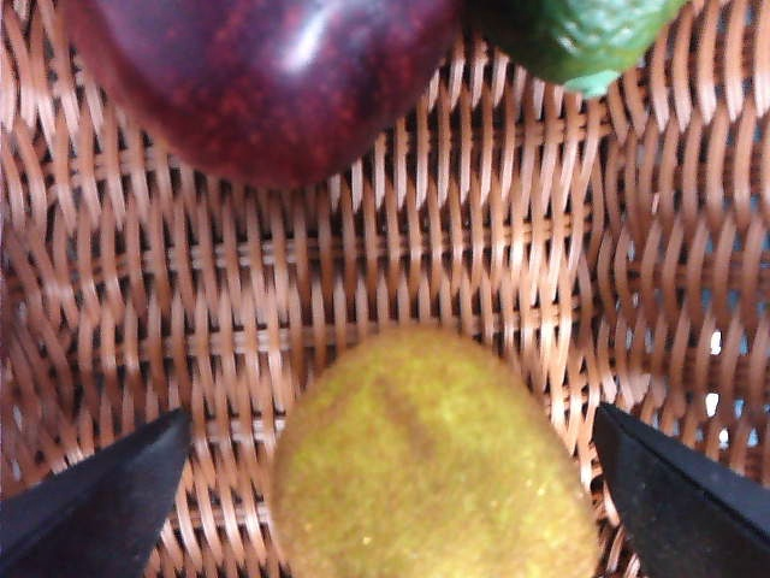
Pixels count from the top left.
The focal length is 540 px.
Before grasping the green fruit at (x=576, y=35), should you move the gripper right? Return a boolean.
true
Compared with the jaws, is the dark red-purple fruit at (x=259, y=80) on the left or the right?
left
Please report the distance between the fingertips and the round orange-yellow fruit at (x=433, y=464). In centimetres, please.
3.3
